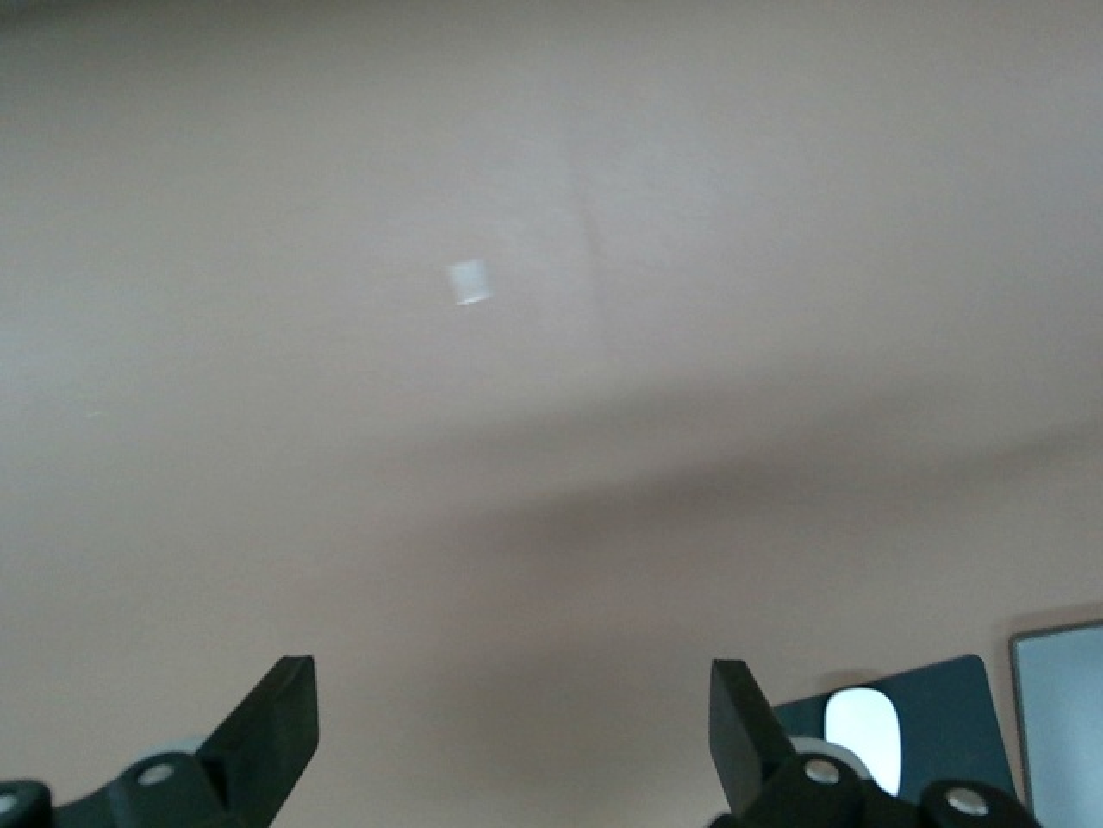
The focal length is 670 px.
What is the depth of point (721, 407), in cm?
51.3
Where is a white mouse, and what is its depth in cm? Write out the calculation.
Location: (859, 716)
Edges: (831, 697), (902, 757)
Size in the image = sqrt((902 - 831)**2 + (757 - 697)**2) = 93 px
Actual size ~ 7.8 cm
Depth = focal length * actual size / size in the image = 670 * 7.8 / 93 = 56.2 cm
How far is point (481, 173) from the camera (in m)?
0.488
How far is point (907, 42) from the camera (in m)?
0.457
